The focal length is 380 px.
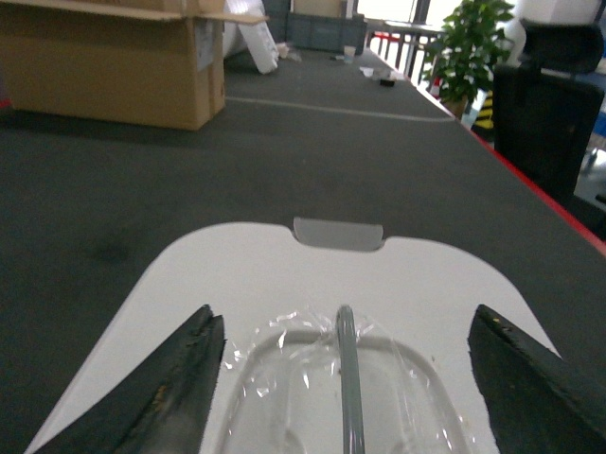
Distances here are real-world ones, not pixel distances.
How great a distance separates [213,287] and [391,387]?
0.11m

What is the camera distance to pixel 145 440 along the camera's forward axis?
0.06m

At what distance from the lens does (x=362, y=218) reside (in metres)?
0.64

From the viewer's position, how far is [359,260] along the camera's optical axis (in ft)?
0.81

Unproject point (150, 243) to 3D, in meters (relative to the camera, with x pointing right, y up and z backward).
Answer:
(-0.222, -0.012, -0.522)

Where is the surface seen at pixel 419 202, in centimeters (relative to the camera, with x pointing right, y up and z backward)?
(20.3, 6.0, -71.3)

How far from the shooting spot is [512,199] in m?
0.77

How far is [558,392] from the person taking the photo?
0.226 feet

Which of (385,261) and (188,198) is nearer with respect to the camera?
(385,261)

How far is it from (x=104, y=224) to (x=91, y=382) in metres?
0.45

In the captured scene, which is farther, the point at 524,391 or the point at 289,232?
the point at 289,232

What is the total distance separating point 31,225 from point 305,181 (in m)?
0.45

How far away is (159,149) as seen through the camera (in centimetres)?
80.3

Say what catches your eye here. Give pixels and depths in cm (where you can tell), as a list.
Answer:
- grey handle (347, 379): 14.3 cm
- potted plant (464, 57)
- cardboard carton (115, 66)

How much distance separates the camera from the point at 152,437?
6.5 cm

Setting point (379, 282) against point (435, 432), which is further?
point (379, 282)

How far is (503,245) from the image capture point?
24.07 inches

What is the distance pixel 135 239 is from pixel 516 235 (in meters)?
0.60
